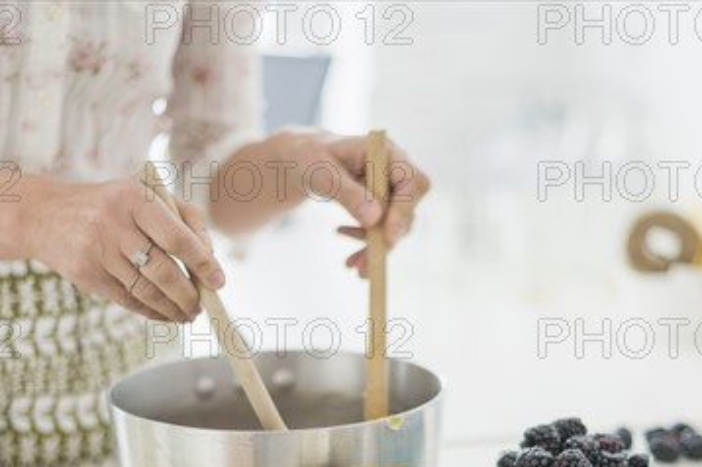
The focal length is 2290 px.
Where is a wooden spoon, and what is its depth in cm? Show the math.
Position in the image: (377, 283)
Edge pixels: (375, 418), (379, 132)
Apparent size = sqrt((379 - 375)^2 + (418 - 132)^2) = 286 px
Actual size: about 17.9 cm
Distance from the camera = focal length * actual size / apparent size = 2290 * 17.9 / 286 = 143.3 cm
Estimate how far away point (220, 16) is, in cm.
167.9
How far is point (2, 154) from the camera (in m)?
1.574
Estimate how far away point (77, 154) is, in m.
1.613
